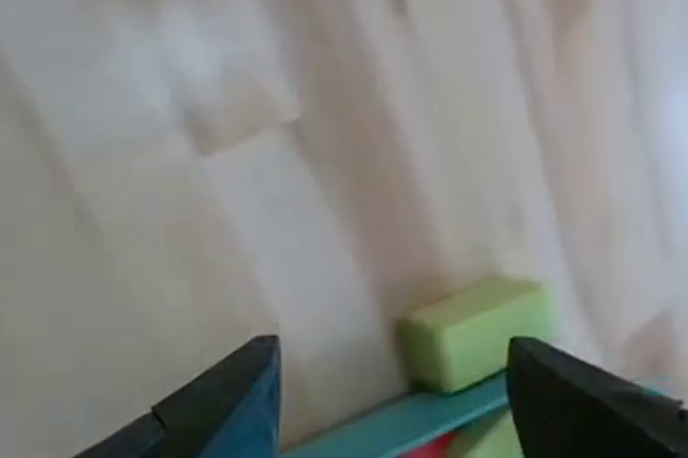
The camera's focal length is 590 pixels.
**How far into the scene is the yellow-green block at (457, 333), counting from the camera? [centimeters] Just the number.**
24.7

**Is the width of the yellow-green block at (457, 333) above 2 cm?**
yes

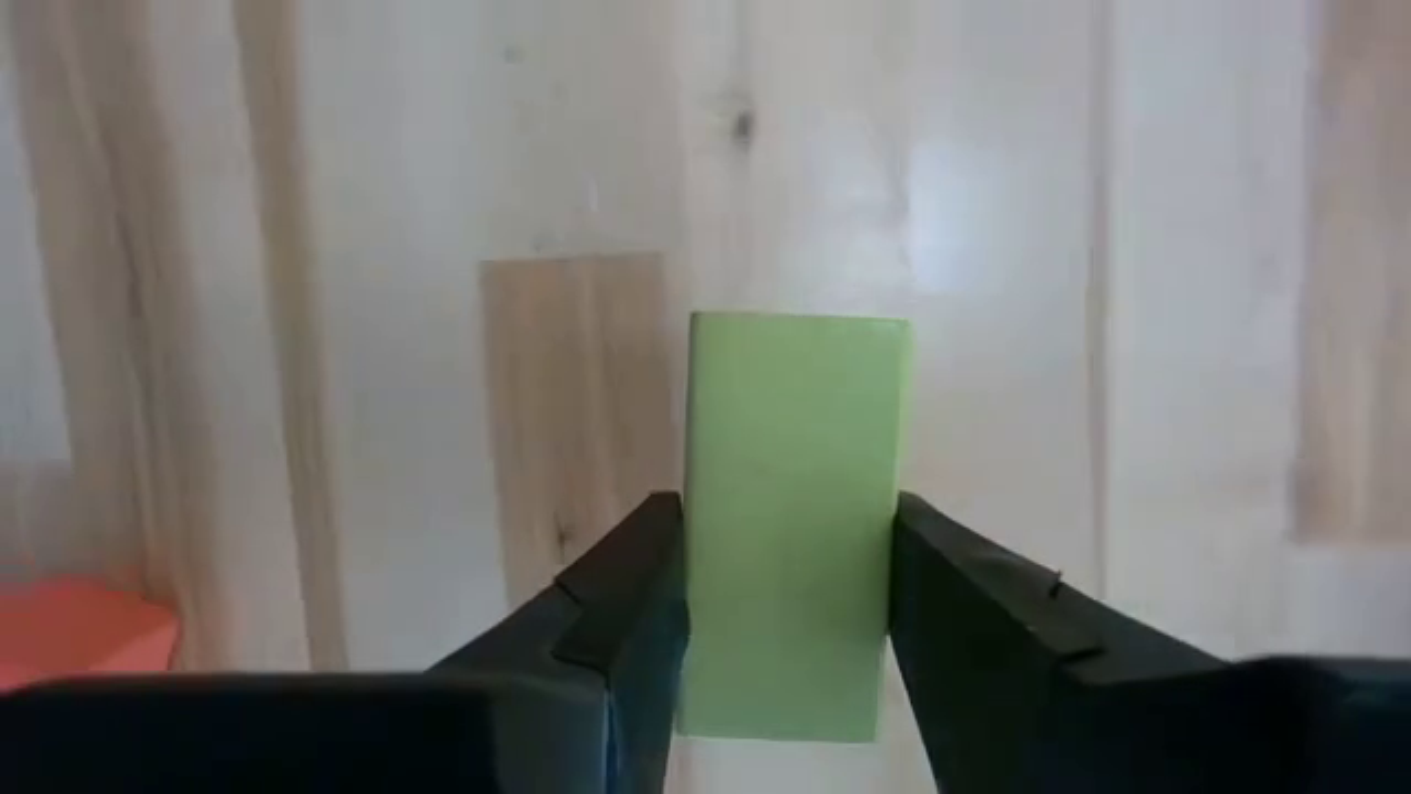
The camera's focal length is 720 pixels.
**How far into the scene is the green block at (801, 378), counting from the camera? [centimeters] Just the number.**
9.4

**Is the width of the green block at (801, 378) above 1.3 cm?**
yes

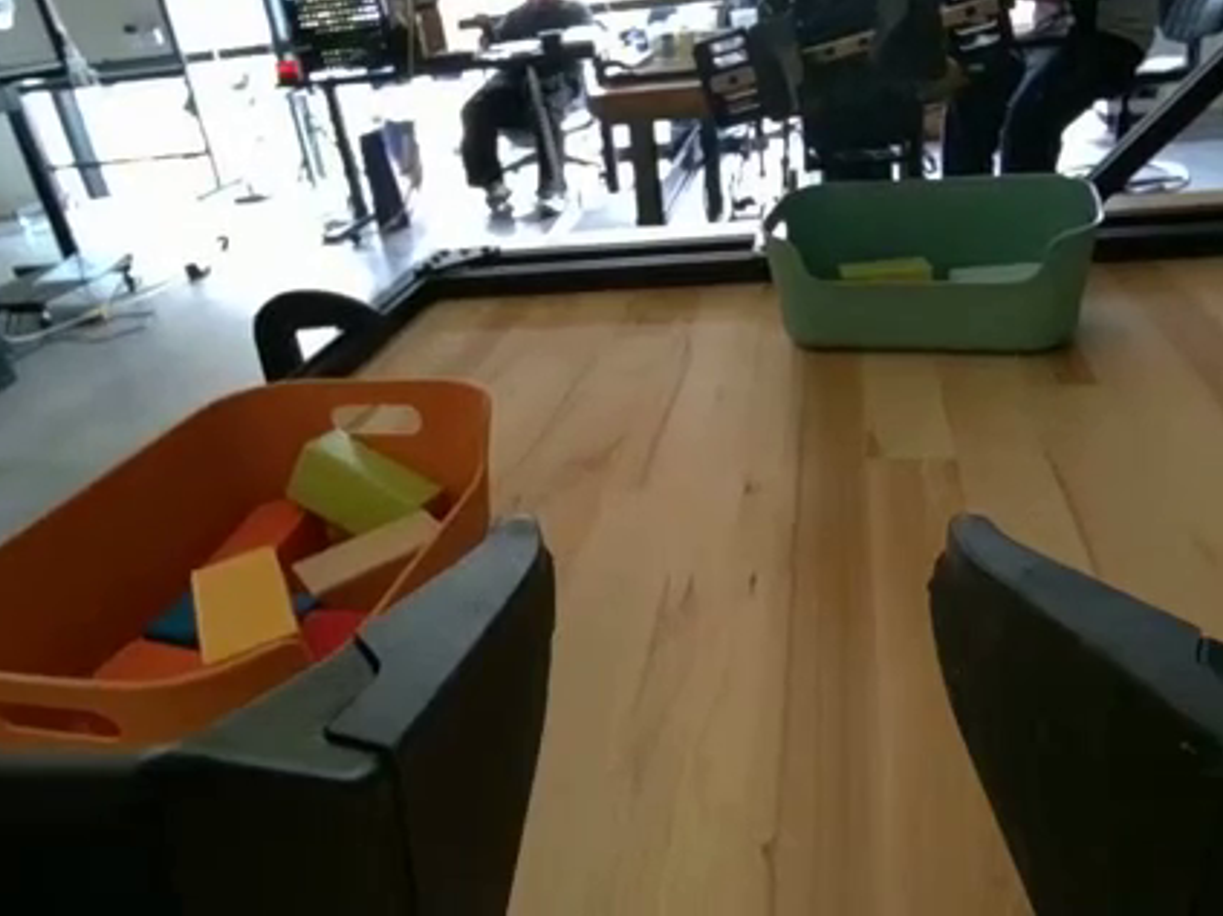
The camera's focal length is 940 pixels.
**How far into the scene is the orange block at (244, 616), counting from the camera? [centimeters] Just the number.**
30.1

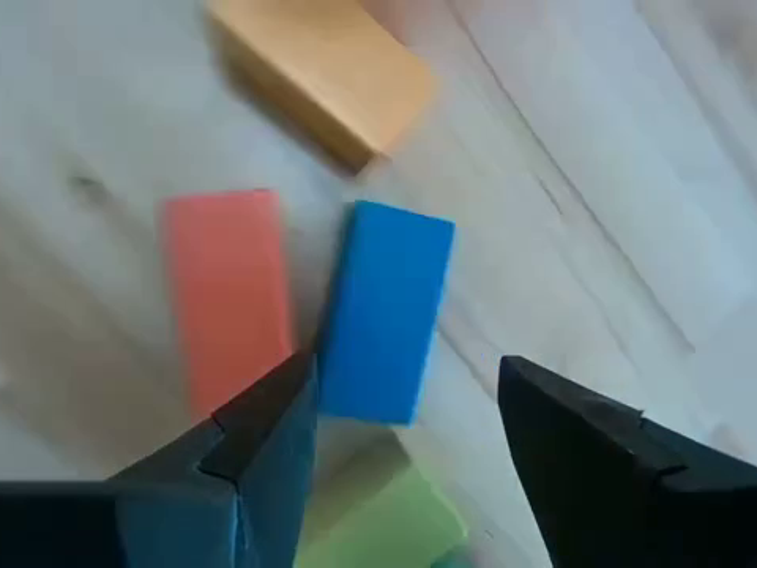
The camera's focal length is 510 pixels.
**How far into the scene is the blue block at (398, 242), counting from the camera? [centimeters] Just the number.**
14.6

